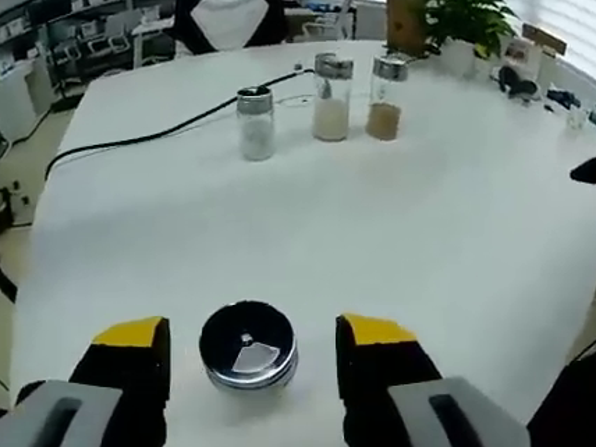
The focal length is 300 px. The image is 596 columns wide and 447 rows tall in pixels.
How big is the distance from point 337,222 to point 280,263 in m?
0.080

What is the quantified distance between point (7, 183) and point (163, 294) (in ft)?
8.296

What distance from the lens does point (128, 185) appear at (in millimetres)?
335

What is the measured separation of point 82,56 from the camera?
278.2 centimetres

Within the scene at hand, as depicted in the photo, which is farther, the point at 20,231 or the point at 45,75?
the point at 45,75

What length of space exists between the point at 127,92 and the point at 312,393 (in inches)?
30.46

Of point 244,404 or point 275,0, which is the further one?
point 275,0

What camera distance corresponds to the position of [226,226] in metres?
0.295

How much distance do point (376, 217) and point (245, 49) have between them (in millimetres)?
931

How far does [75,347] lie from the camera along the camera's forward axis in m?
0.178

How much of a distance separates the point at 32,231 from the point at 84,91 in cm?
397.6

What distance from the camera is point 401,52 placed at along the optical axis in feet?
3.070

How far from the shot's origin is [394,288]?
0.249 metres

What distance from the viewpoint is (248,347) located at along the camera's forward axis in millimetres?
120

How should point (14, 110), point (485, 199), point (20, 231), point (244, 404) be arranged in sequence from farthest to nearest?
point (14, 110), point (20, 231), point (485, 199), point (244, 404)

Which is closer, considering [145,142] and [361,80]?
[145,142]

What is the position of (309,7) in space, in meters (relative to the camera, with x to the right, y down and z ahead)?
(0.229, -2.494, 2.762)

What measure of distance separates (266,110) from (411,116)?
12.69 inches

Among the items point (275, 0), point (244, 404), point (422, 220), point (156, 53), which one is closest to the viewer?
point (244, 404)

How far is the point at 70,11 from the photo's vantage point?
5.978 ft

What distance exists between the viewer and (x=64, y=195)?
0.313 m

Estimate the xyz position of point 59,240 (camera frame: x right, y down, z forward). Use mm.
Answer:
(-273, 28, 257)

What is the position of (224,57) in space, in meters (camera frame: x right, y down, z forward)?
(-0.231, -0.548, 0.839)
